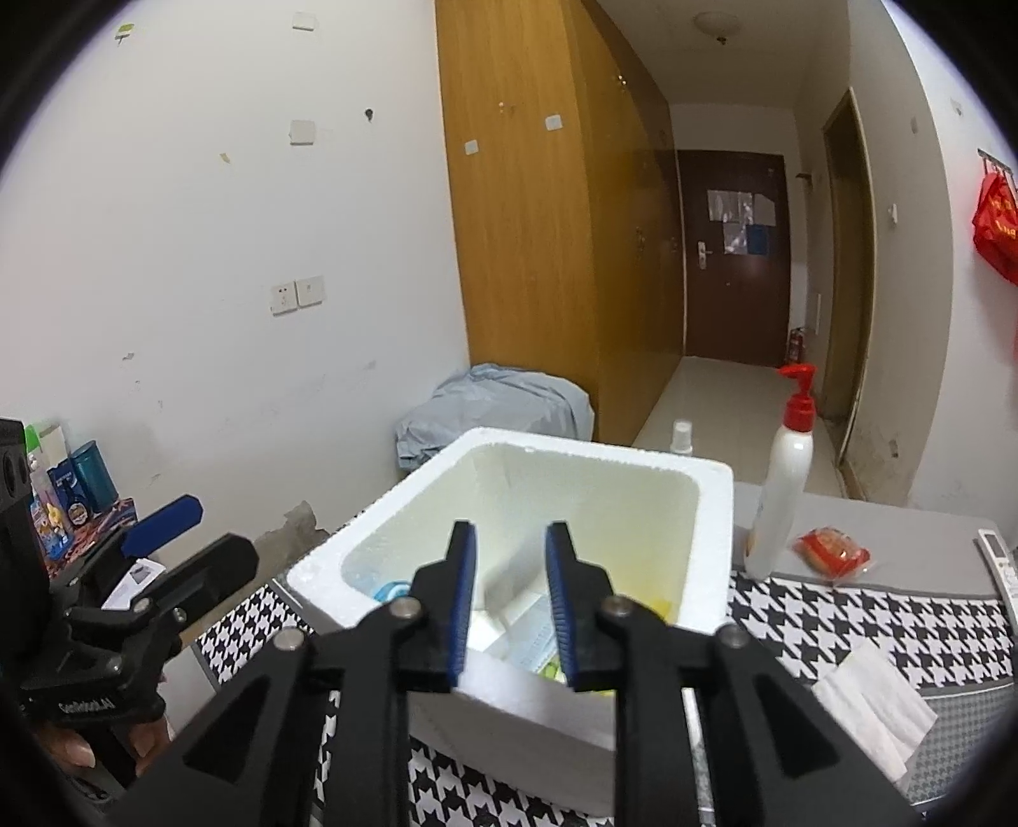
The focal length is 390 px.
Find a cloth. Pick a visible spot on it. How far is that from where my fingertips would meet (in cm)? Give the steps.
Where the fingertips would meet: pixel (513, 540), depth ≈ 12.9 cm
Cloth: pixel (489, 394), depth ≈ 144.1 cm
Ahead = object depth − fingertip depth = 144.1 − 12.9 = 131.2 cm
Right of the fingertips ≈ -7.7 cm
Down from the fingertips ≈ -17.9 cm
Total distance = √(ahead² + right² + down²) = √(131.2² + (-7.7)² + (-17.9)²) = 132.6 cm
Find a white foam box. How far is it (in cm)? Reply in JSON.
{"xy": [644, 515], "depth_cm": 22.0}
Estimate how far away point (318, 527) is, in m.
1.141
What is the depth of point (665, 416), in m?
2.343
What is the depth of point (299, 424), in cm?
104.5
